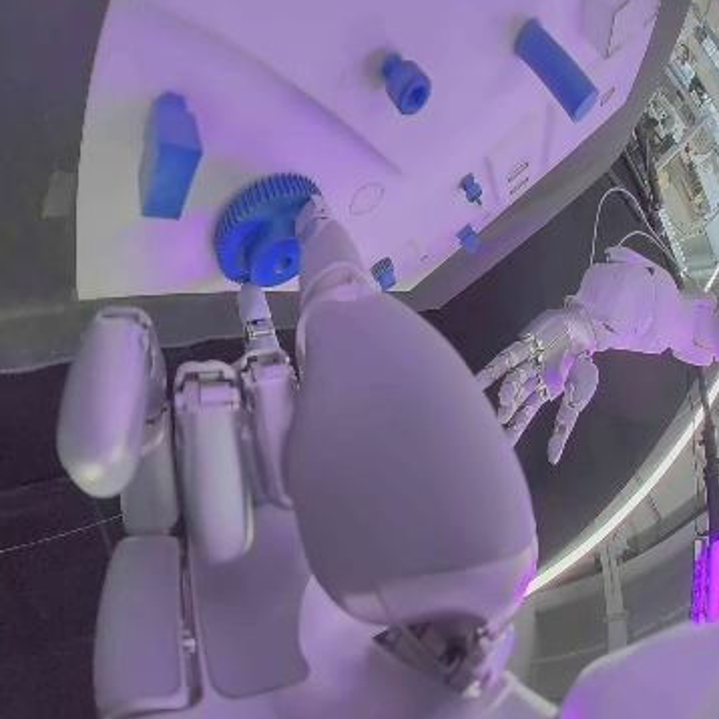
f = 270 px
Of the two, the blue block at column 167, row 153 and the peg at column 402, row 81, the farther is the peg.
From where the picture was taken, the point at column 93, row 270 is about 3.4 in away.
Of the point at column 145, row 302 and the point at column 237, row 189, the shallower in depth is the point at column 237, row 189.
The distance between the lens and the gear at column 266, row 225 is 4.5 in.
